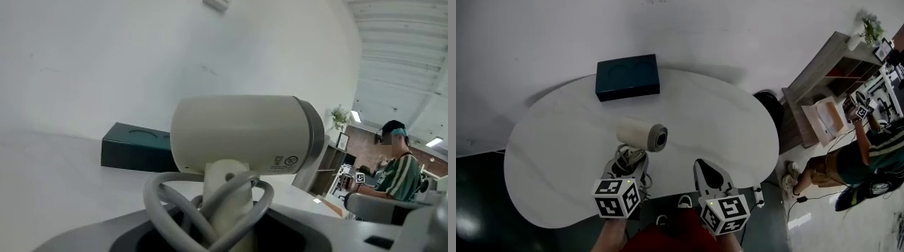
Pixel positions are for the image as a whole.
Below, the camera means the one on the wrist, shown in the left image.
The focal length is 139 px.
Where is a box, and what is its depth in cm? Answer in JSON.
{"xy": [138, 147], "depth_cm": 29.7}
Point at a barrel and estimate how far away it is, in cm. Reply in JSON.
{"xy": [243, 133], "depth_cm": 8.5}
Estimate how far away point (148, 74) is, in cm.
37.5
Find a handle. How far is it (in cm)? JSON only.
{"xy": [229, 212], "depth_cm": 7.1}
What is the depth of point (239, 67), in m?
0.504
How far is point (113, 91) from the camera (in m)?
0.341
